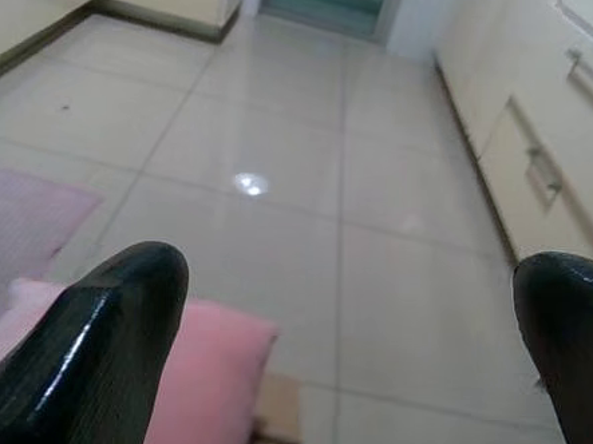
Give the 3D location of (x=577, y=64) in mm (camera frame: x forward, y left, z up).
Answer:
(1151, -597, 334)

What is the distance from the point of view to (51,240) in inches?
42.60

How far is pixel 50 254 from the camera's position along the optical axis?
1052 millimetres

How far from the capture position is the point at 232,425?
430mm

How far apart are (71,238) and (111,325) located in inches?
43.71

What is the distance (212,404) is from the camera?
42.8cm

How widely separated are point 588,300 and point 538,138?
132.6 cm

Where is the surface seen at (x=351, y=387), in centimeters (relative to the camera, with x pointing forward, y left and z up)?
(97.5, -9.8, -29.3)

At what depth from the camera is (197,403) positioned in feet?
1.38

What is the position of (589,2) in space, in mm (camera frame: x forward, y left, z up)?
(1196, -648, 487)

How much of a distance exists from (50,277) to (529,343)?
1.03 m

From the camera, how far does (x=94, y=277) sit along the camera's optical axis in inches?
3.33

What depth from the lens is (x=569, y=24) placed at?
124.3 cm

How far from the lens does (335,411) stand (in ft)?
3.04

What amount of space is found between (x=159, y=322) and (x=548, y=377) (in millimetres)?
64

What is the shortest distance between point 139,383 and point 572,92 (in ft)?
4.22

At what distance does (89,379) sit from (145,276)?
0.02 meters

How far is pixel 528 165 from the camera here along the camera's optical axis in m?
1.31
